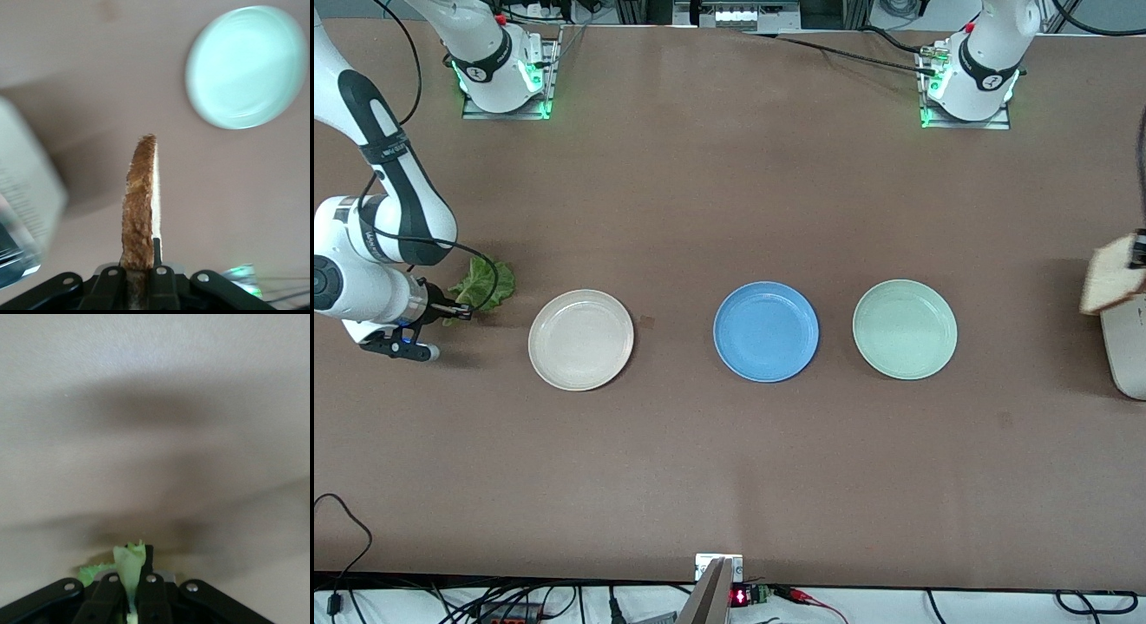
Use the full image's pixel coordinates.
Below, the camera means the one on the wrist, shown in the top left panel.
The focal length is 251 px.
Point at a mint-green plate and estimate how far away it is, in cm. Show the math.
Location: (246, 65)
Endpoints: (184, 78), (307, 57)
Apparent size = sqrt((307 - 184)^2 + (78 - 57)^2) = 125 px
Actual size ≈ 23.3 cm
Distance from the camera = focal length * actual size / apparent size = 251 * 23.3 / 125 = 46.8 cm
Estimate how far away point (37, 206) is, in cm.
37.3
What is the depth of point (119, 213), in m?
0.540
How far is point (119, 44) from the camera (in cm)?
40.5
